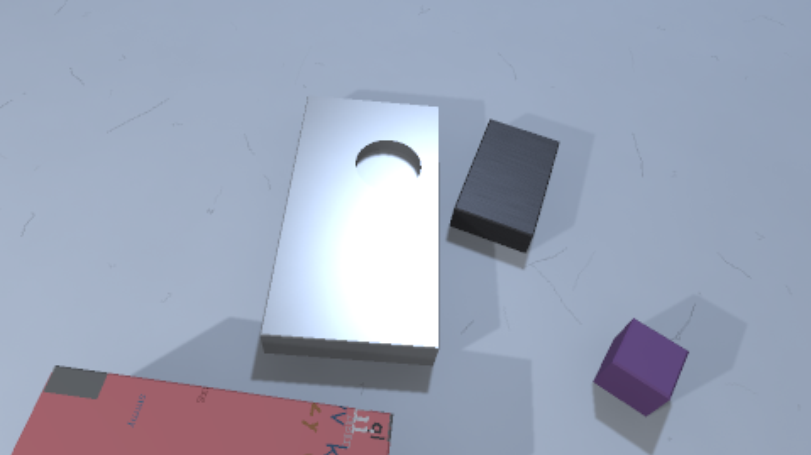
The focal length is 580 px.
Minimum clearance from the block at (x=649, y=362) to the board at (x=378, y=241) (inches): 3
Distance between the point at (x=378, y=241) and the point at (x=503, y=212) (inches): 3
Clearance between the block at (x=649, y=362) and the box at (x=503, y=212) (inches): 2
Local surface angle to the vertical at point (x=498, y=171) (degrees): 90
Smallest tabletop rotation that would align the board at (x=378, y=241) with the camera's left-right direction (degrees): 88
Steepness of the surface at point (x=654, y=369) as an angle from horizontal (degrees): 0
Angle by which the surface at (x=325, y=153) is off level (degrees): 0
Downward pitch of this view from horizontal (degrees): 56
